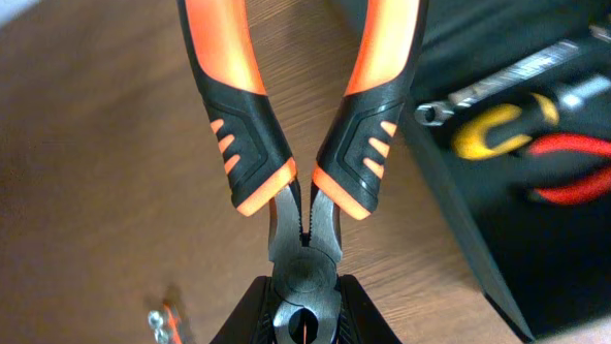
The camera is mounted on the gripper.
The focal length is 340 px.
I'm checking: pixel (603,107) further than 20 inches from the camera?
no

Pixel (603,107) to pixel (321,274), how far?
A string stretched from pixel (603,107) to pixel (321,274) would measure 27.8 centimetres.

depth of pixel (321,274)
In this image, the depth of pixel (321,274) is roughly 8.3 centimetres.

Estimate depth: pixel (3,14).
Pixel (3,14) sits 38.3 centimetres from the camera.

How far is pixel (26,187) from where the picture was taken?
Pixel (26,187) lies at roughly 37.8 centimetres from the camera.

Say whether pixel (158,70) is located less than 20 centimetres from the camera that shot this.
no

